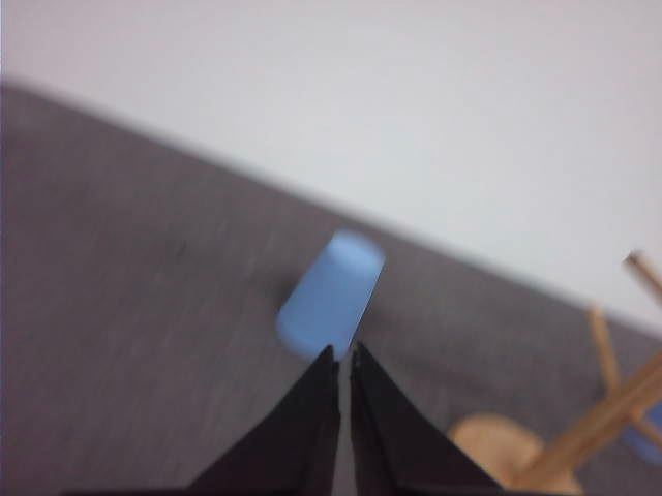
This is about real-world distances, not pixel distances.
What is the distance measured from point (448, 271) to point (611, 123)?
0.34 m

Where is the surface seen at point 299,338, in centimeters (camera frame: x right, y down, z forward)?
(-4.4, 8.9, 46.0)

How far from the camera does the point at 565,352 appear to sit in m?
0.74

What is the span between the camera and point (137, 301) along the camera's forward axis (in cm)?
44.7

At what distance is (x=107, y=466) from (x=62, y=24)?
0.62 meters

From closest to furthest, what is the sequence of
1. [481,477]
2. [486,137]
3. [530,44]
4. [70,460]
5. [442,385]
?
[481,477], [70,460], [442,385], [530,44], [486,137]

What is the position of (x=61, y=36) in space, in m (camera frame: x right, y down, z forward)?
(-0.400, -0.298, 0.665)

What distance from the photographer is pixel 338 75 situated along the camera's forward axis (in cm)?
69.3

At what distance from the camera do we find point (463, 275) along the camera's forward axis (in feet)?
2.72

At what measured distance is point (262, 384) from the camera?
0.43m

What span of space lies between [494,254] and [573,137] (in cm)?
23.0

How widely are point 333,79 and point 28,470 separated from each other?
0.59 m

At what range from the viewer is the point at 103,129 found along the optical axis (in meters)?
0.70

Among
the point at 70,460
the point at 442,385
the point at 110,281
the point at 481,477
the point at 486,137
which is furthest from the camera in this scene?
the point at 486,137

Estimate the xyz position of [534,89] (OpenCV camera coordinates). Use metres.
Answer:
(0.282, -0.235, 0.703)

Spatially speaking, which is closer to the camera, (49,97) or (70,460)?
(70,460)

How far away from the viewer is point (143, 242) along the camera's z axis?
523mm

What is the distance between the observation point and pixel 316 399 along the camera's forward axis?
0.10m

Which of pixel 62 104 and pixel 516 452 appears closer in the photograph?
pixel 516 452

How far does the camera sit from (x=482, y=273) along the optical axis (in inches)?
34.34

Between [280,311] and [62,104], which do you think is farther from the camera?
[62,104]

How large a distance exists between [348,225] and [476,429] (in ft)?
1.31

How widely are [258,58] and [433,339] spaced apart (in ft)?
1.53
